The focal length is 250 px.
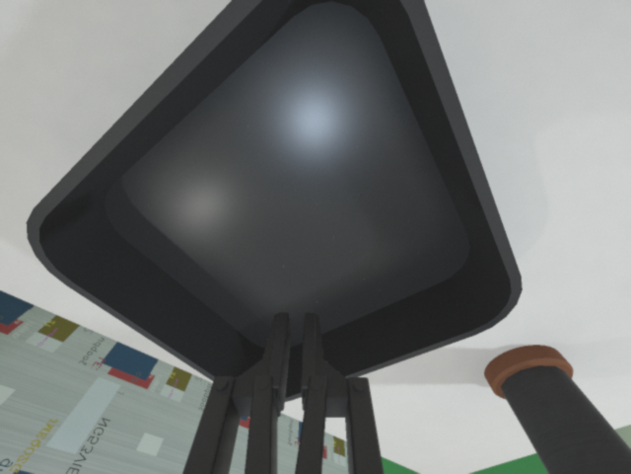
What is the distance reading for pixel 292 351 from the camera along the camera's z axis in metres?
0.300

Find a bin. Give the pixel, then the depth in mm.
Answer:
[289,196], 206 mm

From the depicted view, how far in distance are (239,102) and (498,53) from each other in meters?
0.168

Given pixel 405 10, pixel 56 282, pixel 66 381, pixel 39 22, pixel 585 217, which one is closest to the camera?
pixel 405 10

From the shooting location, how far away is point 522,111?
0.174 m

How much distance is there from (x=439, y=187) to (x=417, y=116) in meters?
0.060

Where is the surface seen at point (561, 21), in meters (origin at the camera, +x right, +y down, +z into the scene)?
(0.145, -0.127, 0.150)

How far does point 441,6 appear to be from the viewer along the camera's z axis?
0.484ft

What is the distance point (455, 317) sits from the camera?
21.5 centimetres

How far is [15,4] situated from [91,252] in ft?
0.517

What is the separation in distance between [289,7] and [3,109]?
0.215 m

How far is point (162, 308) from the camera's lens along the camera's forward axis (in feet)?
0.748

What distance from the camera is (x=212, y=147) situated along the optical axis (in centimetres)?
18.8

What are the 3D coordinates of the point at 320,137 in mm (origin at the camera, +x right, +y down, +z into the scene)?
(4, -71, 183)

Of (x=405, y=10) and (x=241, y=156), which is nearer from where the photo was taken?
(x=405, y=10)

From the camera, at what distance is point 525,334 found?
290 mm

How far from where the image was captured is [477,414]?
1.259 feet
